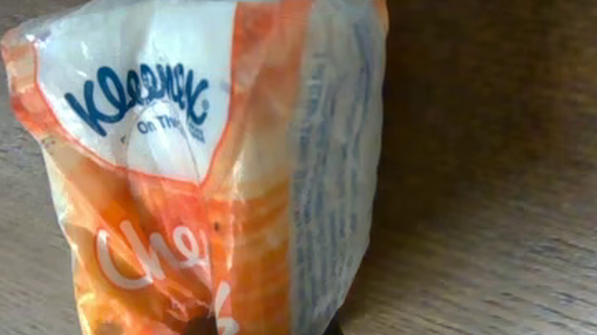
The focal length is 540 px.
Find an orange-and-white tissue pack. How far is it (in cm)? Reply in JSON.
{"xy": [194, 87], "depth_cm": 6.7}
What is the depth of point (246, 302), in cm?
7.0
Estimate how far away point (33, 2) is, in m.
0.107
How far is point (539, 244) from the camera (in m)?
0.080
